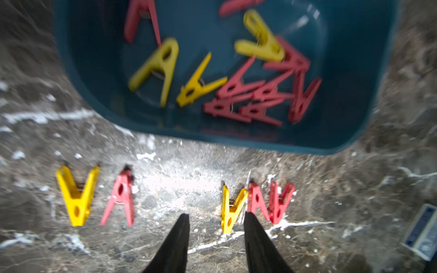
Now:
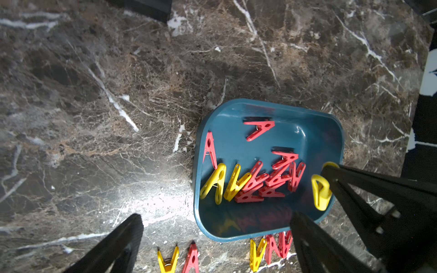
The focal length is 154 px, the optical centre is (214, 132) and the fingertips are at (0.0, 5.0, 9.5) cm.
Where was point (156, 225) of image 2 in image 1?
[60, 125]
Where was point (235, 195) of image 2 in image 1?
[195, 98]
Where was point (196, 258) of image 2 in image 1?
[129, 191]
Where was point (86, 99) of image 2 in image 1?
out of view
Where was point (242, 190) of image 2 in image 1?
[217, 94]
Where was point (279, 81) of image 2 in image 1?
out of view
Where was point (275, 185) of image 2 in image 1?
[266, 100]
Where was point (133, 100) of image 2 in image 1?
out of view
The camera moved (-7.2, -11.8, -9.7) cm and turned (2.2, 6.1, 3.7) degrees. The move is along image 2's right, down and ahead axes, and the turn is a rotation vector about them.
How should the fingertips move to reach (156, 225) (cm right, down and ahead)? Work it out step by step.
Same point in image 1: (60, 125)
Lens distortion: small
Corrected for the turn = (60, 125) rotated by (-2.2, -6.1, -3.7) degrees = (23, 142)
Shift in x = 23 - 156 = -133 px
Pixels from centre = 23 - 214 = -191 px
Depth = (focal length * move right - pixels from centre * move ahead) / shift = (154 * (-7.2) - (-191) * (-9.7)) / (-133) = (-1108.8 - 1852.7) / (-133) = -2961.5 / (-133) = 22.3 cm
Right of the camera: about -8.5 cm
Down from the camera: about 12.7 cm
Offset = (right, down, depth) - fingertips = (-8.5, 12.7, 22.3) - (0.0, 5.0, 9.5) = (-8.5, 7.7, 12.8) cm
Between the fingers? no
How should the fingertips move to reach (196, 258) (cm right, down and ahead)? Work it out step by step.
Same point in image 1: (129, 191)
Lens distortion: small
Corrected for the turn = (129, 191) rotated by (-2.2, -6.1, -3.7) degrees = (109, 209)
Shift in x = 109 - 196 = -87 px
Pixels from centre = 109 - 214 = -105 px
Depth = (focal length * move right - pixels from centre * move ahead) / shift = (154 * (-7.2) - (-105) * (-9.7)) / (-87) = (-1108.8 - 1018.5) / (-87) = -2127.3 / (-87) = 24.5 cm
Right of the camera: about -2.8 cm
Down from the camera: about 18.8 cm
Offset = (right, down, depth) - fingertips = (-2.8, 18.8, 24.5) - (0.0, 5.0, 9.5) = (-2.8, 13.8, 15.0) cm
Between the fingers? no
